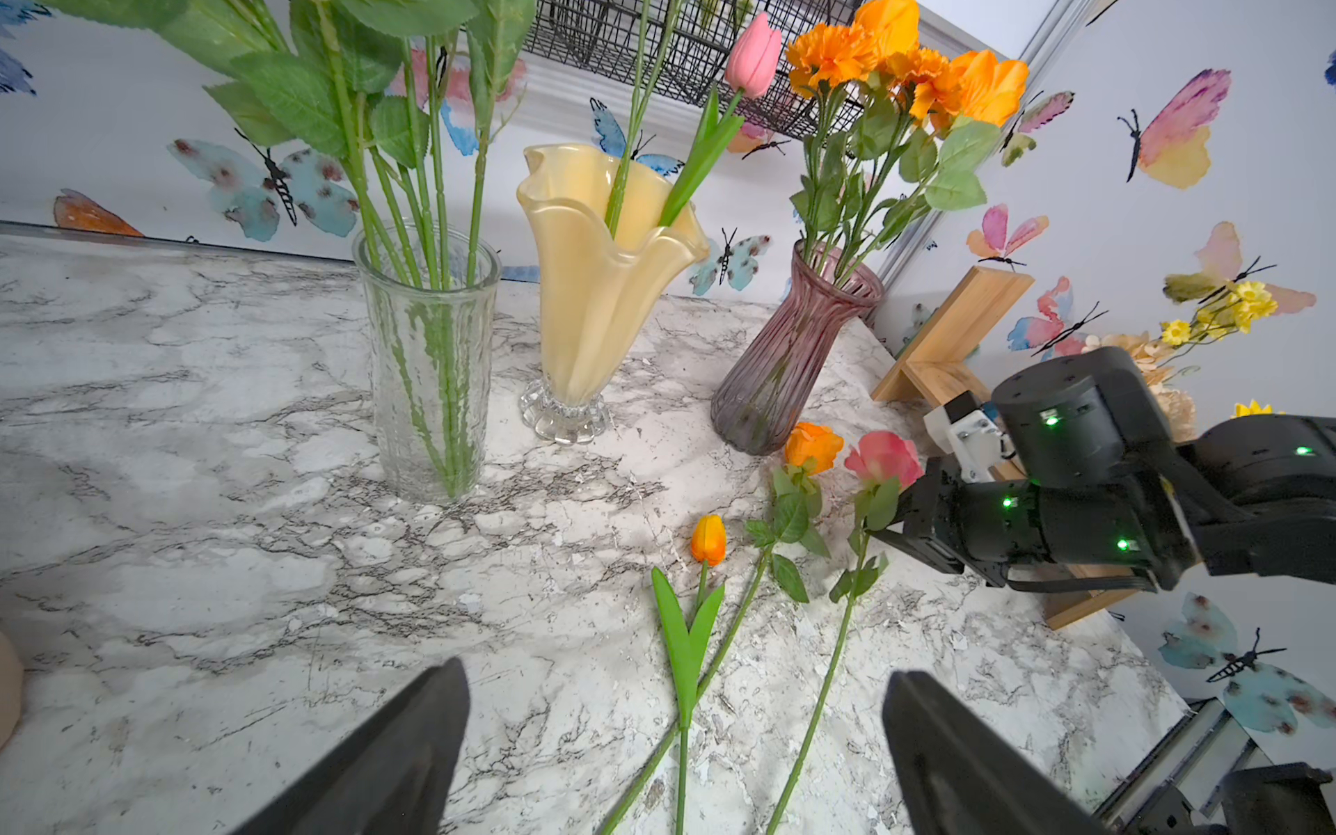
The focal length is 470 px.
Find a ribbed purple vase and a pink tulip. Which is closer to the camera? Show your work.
Ribbed purple vase: pixel (758, 401), depth ≈ 51.2 cm
Pink tulip: pixel (753, 59), depth ≈ 32.2 cm
Comparison: 32.2 < 51.2
Answer: pink tulip
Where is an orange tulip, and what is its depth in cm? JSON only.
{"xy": [712, 537], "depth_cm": 42.0}
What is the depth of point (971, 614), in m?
0.516
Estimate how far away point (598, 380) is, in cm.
43.0
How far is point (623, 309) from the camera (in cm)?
36.1
